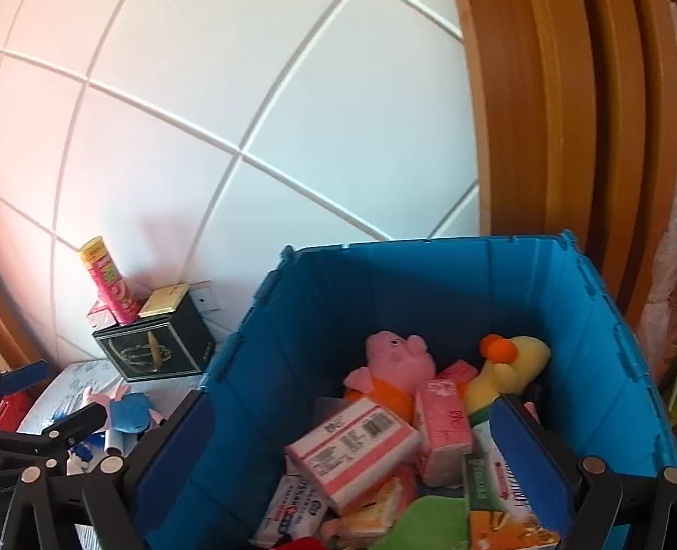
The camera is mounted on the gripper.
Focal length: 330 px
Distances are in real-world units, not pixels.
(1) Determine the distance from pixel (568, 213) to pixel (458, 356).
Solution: 0.326 m
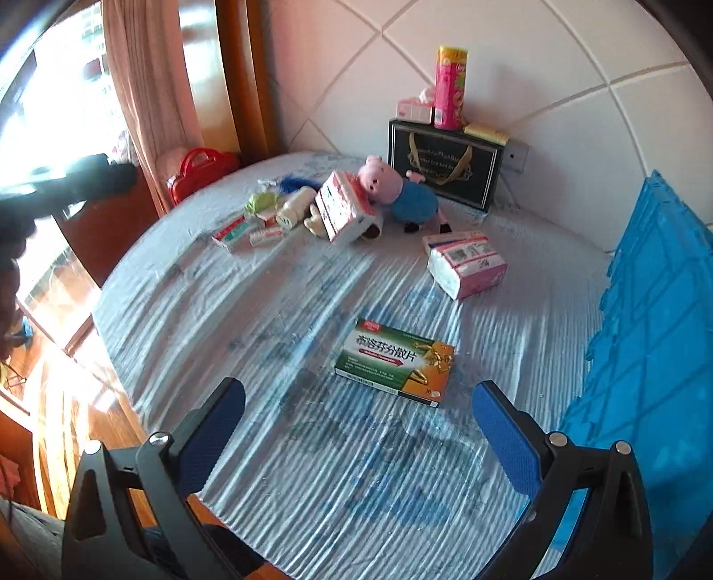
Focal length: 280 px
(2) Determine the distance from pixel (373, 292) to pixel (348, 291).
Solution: 0.041 m
